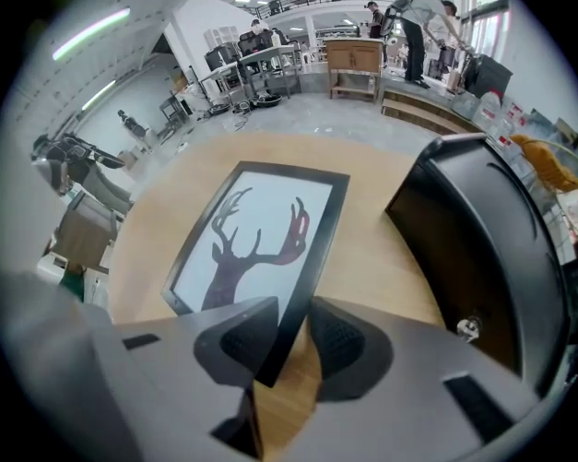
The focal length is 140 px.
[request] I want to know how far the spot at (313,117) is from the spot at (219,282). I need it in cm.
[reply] 156.2 cm
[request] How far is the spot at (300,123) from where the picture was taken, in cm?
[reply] 109.9 cm
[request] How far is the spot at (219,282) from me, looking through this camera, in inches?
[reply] 4.6 in
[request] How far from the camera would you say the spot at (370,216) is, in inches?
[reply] 4.9 in
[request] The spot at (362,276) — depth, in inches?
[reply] 4.1 in
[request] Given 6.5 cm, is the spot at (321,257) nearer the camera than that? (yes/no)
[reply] No
